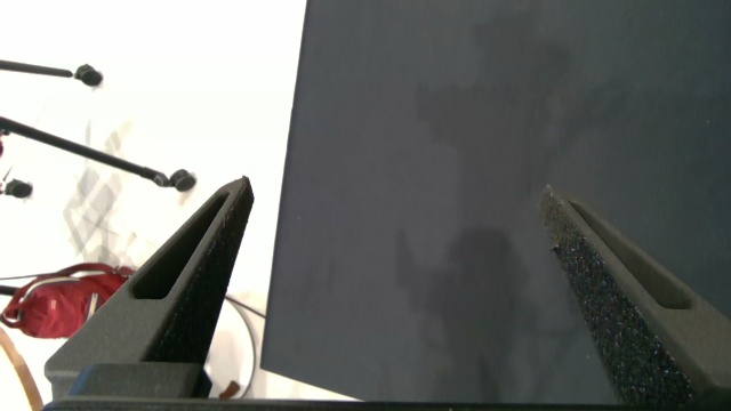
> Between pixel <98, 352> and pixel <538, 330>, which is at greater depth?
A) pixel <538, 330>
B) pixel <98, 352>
A
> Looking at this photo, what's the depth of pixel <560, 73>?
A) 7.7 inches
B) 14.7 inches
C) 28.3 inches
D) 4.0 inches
B
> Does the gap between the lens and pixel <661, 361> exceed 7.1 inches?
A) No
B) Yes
A
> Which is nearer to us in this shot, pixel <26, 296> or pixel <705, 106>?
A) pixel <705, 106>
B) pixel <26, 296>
A
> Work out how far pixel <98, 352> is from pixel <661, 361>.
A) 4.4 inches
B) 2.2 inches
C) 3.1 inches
A
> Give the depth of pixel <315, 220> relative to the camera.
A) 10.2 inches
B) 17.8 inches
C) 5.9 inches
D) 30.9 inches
B
